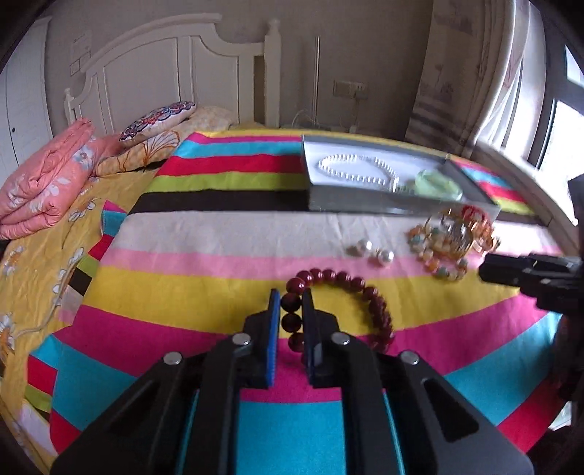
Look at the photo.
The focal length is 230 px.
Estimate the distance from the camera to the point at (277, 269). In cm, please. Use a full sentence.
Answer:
The estimated depth of the point at (277, 269) from the camera is 17.7 cm.
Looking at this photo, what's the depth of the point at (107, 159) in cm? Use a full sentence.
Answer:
The camera is separated from the point at (107, 159) by 68.6 cm.
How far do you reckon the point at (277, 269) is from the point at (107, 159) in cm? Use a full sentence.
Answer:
A straight line from the point at (277, 269) to the point at (107, 159) would be 100.9 cm long.
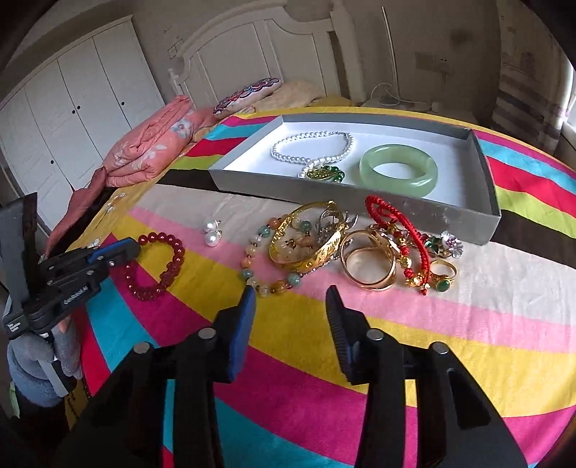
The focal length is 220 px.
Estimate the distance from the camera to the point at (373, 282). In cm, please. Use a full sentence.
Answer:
The estimated depth of the point at (373, 282) from the camera is 13.8 cm.
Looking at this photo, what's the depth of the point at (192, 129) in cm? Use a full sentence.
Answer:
The camera is separated from the point at (192, 129) by 104.6 cm.
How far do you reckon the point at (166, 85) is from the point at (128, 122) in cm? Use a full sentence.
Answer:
A straight line from the point at (166, 85) to the point at (128, 122) would be 51.1 cm long.
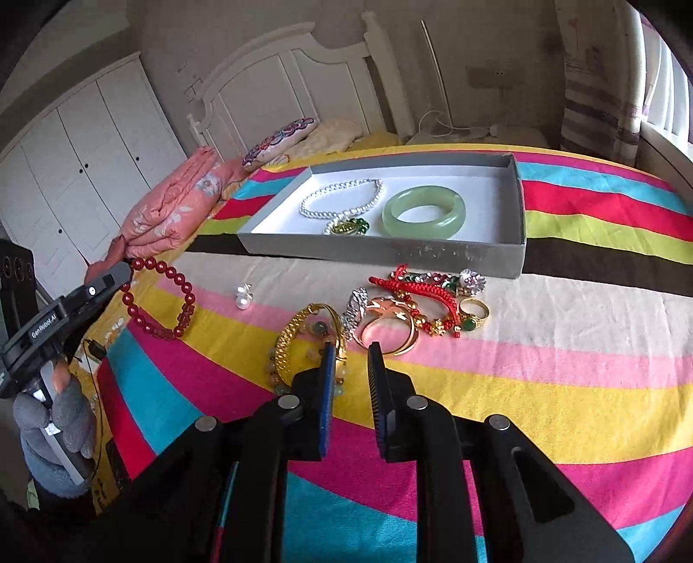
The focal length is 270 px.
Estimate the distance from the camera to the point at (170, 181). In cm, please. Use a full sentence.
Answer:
The estimated depth of the point at (170, 181) from the camera is 94.7 cm.
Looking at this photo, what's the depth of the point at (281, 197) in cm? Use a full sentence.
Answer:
The camera is separated from the point at (281, 197) by 34.2 cm.
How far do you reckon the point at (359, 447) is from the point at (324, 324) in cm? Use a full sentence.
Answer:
A straight line from the point at (359, 447) to the point at (324, 324) would be 8.6 cm long.
